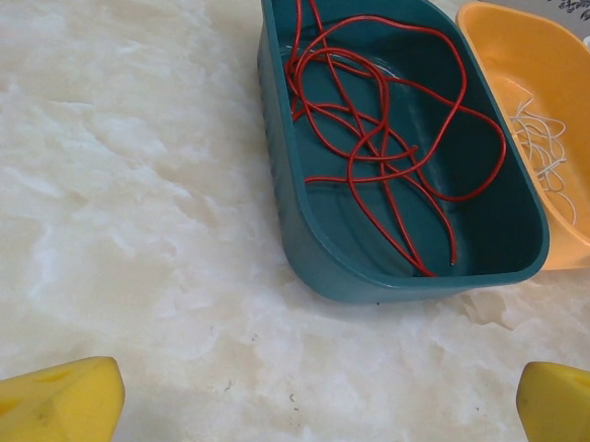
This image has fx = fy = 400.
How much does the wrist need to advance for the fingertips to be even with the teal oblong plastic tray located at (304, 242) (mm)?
104 mm.
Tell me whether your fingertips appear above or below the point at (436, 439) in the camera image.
Above.
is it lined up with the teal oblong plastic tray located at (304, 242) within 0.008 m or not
No.
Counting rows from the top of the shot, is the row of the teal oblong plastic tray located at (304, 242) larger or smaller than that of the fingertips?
Smaller.
